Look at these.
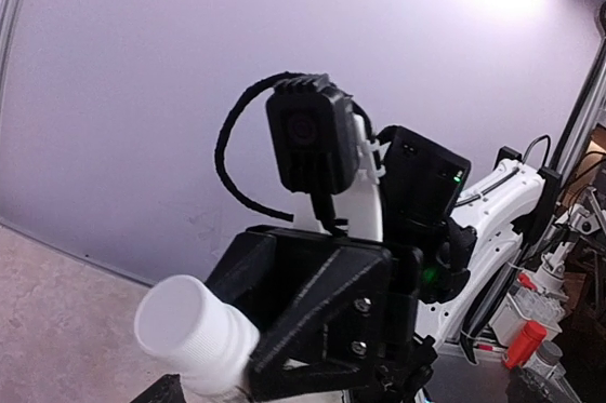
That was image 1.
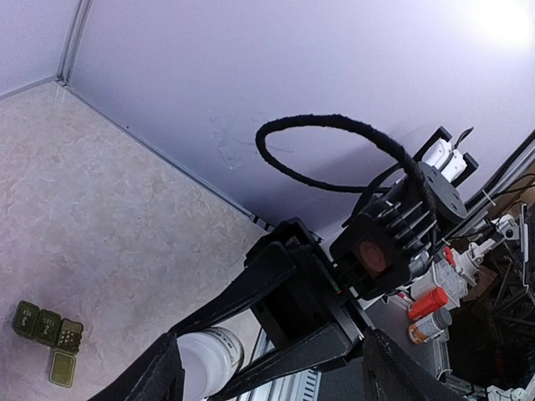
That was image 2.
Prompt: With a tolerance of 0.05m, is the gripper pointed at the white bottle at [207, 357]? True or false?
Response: True.

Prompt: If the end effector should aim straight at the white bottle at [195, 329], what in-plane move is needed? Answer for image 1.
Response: 0.040m left, then 0.018m up.

